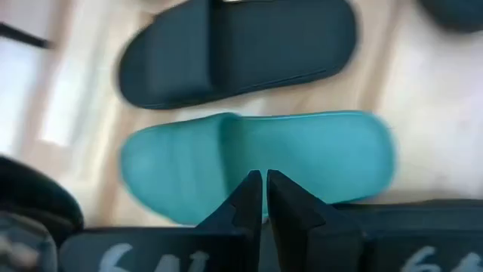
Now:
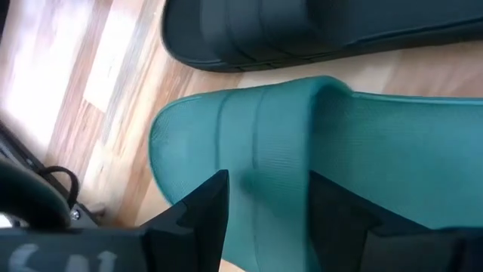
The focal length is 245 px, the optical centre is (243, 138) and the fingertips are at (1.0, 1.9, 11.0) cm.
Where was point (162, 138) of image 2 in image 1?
[130, 161]
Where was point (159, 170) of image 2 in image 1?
[131, 183]
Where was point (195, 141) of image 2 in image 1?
[157, 159]
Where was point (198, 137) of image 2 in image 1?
[159, 156]
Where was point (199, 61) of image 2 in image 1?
[150, 105]
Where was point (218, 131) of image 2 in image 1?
[172, 150]
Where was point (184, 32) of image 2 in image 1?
[136, 88]
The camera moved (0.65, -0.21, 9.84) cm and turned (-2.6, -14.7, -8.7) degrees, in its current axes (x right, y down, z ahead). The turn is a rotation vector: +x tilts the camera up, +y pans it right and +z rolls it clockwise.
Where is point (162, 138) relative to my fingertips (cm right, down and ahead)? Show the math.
Match in image 1: (130, 161)
Lens distortion: small
Without the rotation = (130, 161) rotated by (2.6, 14.7, 8.7) degrees = (198, 137)
Parallax in x = 198 - 162 = 36 px
Pixels from centre = 198 - 243 = -45 px
Depth = (focal length · move right - pixels from centre · move ahead) / parallax = (245 · 0.65 - (-45) · 9.84) / 36 = (159.25 - (-442.8)) / 36 = 602.05 / 36 = 16.7 cm
Right of the camera = (x - centre x) · depth / focal length = (162 - 243) · 16.7 / 245 = -5.5 cm
Down from the camera = (y - centre y) · depth / focal length = (138 - 138) · 16.7 / 245 = 0.0 cm
Offset = (right, down, depth) - fingertips = (-5.5, 0.0, 16.7) - (1.0, 1.9, 11.0) = (-6.5, -1.9, 5.7) cm
Is that point where the fingertips would close? no
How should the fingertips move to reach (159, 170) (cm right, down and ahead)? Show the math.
Match in image 1: (131, 183)
Lens distortion: small
Without the rotation = (131, 183) rotated by (2.6, 14.7, 8.7) degrees = (196, 157)
Parallax in x = 196 - 159 = 37 px
Pixels from centre = 196 - 243 = -47 px
Depth = (focal length · move right - pixels from centre · move ahead) / parallax = (245 · 0.65 - (-47) · 9.84) / 37 = (159.25 - (-462.48)) / 37 = 621.73 / 37 = 16.8 cm
Right of the camera = (x - centre x) · depth / focal length = (159 - 243) · 16.8 / 245 = -5.8 cm
Down from the camera = (y - centre y) · depth / focal length = (170 - 138) · 16.8 / 245 = 2.2 cm
Offset = (right, down, depth) - fingertips = (-5.8, 2.2, 16.8) - (1.0, 1.9, 11.0) = (-6.8, 0.3, 5.8) cm
Is that point where the fingertips would close? no
